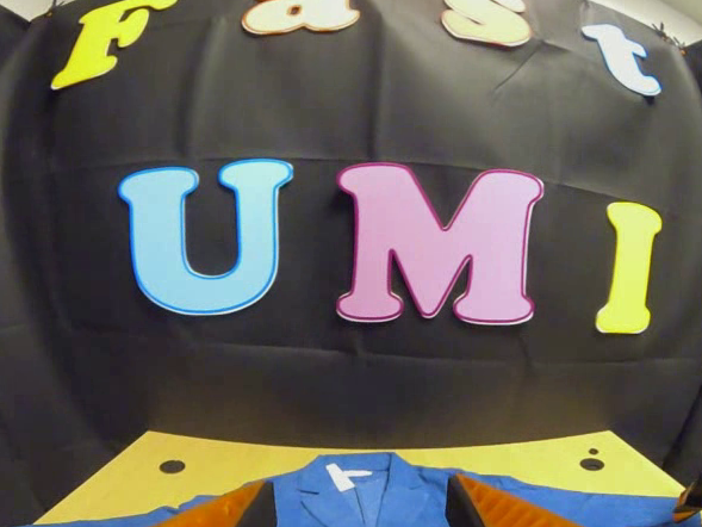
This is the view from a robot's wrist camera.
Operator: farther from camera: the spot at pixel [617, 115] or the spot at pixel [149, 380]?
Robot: The spot at pixel [149, 380].
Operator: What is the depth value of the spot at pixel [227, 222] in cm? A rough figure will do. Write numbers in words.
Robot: Sixty-one centimetres.
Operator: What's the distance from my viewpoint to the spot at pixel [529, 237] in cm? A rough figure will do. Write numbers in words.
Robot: Fifty-eight centimetres.
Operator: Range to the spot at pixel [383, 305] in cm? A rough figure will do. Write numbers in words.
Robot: Sixty centimetres.
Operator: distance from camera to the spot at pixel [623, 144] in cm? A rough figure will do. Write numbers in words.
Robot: Fifty-five centimetres.
